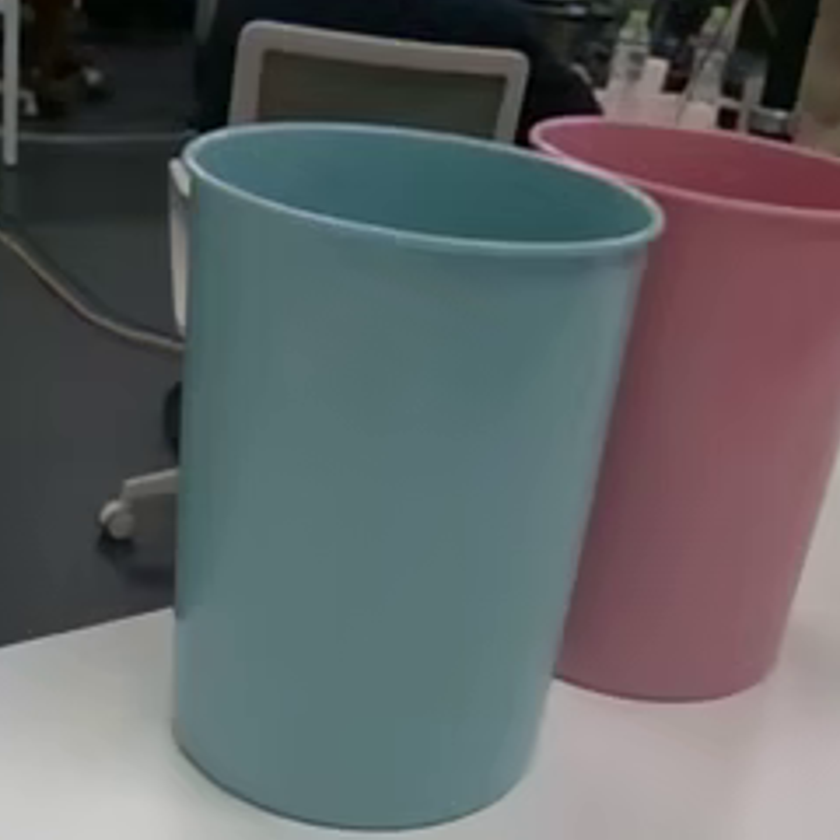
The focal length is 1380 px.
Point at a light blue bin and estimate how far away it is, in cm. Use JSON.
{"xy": [386, 463], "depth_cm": 40.2}
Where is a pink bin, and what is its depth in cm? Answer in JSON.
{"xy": [715, 407], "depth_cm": 51.4}
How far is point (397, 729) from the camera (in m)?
0.450
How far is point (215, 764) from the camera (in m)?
0.472
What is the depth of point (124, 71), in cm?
517.9
